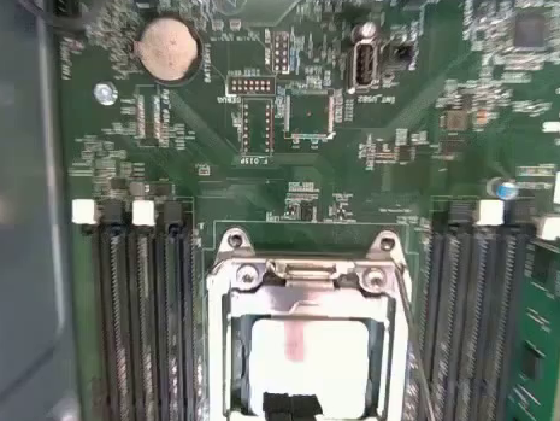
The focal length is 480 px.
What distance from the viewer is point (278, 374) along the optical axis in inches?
7.05

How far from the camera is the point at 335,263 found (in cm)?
17.5

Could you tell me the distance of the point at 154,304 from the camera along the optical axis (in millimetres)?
181

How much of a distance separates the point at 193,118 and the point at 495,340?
0.141 m

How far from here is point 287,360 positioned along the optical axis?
17.8cm

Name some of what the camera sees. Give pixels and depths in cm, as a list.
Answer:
- green motherboard (277, 115): 17.2 cm
- cpu (313, 352): 17.8 cm

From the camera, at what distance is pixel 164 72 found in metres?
0.164

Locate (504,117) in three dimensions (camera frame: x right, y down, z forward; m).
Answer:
(0.079, -0.033, 0.172)

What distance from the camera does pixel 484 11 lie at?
0.548 feet

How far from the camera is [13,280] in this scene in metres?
0.146

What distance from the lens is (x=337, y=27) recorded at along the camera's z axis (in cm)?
16.8

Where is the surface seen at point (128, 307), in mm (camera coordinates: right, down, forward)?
(-59, 37, 181)

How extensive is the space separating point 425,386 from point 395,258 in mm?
53

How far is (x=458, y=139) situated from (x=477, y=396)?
0.327 feet

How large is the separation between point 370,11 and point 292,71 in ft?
0.109
